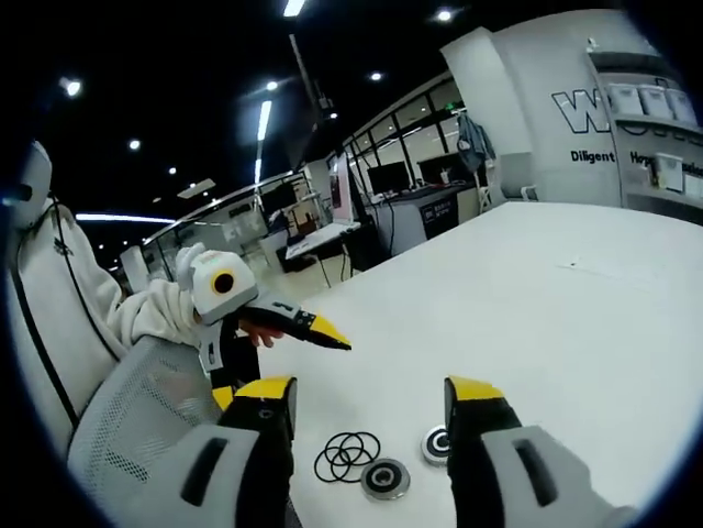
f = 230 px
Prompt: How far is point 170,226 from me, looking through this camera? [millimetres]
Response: 3867

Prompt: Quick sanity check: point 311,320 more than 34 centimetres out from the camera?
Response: no

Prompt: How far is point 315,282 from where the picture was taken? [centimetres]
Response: 295.0

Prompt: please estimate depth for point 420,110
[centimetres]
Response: 317.2

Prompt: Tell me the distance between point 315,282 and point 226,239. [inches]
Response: 107.5

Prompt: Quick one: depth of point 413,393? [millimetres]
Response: 245

